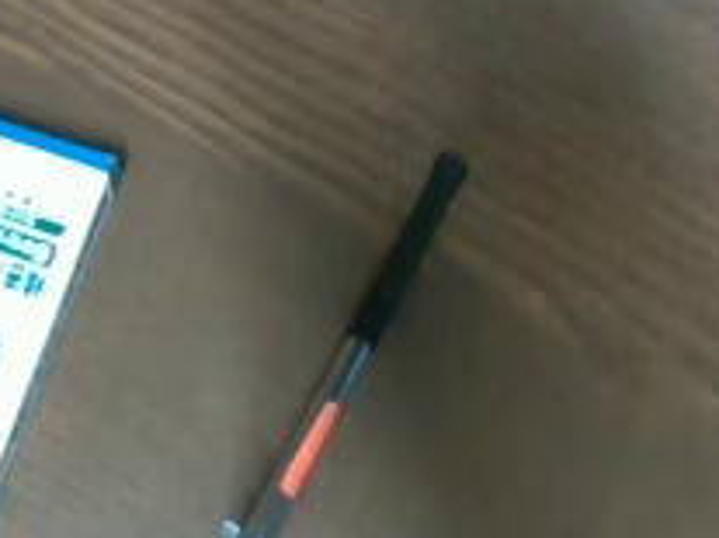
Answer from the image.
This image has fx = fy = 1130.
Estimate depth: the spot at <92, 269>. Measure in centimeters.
40.1 cm

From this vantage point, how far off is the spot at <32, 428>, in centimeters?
38.2 cm

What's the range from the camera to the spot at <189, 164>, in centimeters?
41.8 cm

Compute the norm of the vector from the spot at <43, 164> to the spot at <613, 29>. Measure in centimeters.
22.6 cm

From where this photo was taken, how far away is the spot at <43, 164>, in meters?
0.387 m

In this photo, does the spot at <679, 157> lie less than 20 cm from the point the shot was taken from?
No

